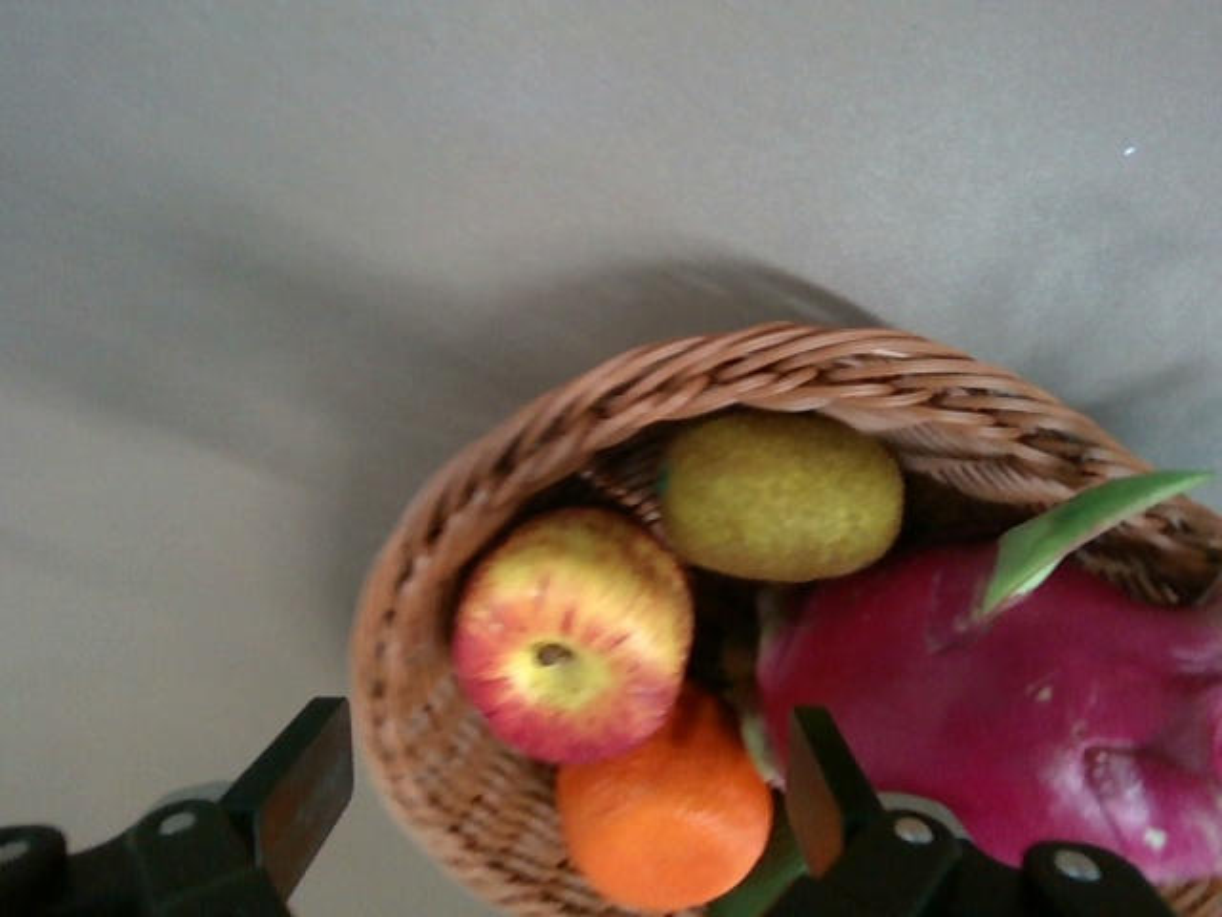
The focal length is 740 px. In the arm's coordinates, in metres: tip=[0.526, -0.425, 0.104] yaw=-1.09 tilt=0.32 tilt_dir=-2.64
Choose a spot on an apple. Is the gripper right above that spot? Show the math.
Apple: at (575, 625)
Where the gripper would land: (577, 643)
Gap right in the image ~ 0.000 m
Gap up in the image ~ 0.006 m
Image right, in the arm's axes = (cos(yaw), sin(yaw)) = (cos(-1.09), sin(-1.09)) = (0.462, -0.887)
Image up, in the arm's axes = (-sin(yaw), cos(yaw)) = (0.887, 0.462)
Move = gap right * image right + gap up * image up = 0.000 * (0.462, -0.887) + 0.006 * (0.887, 0.462) = (0.005, 0.003) m
Goal = tip + move = (0.526, -0.425) + (0.005, 0.003) = (0.531, -0.422) m
Distance to move = sqrt(0.005**2 + 0.003**2) = 0.006 m
Lined up (within 0.02 m)? 0.006 < 0.02, so yes
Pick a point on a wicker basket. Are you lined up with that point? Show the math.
Wicker basket: at (978, 434)
Where the gripper would land: (577, 643)
Gap right in the image ~ 0.102 m
Gap up in the image ~ 0.055 m
Image right, in the arm's axes = (cos(yaw), sin(yaw)) = (cos(-1.09), sin(-1.09)) = (0.462, -0.887)
Image up, in the arm's axes = (-sin(yaw), cos(yaw)) = (0.887, 0.462)
Move = gap right * image right + gap up * image up = 0.102 * (0.462, -0.887) + 0.055 * (0.887, 0.462) = (0.096, -0.065) m
Goal = tip + move = (0.526, -0.425) + (0.096, -0.065) = (0.622, -0.490) m
Distance to move = sqrt(0.096**2 + (-0.065)**2) = 0.116 m
Lined up (within 0.02 m)? 0.116 >= 0.02, so no
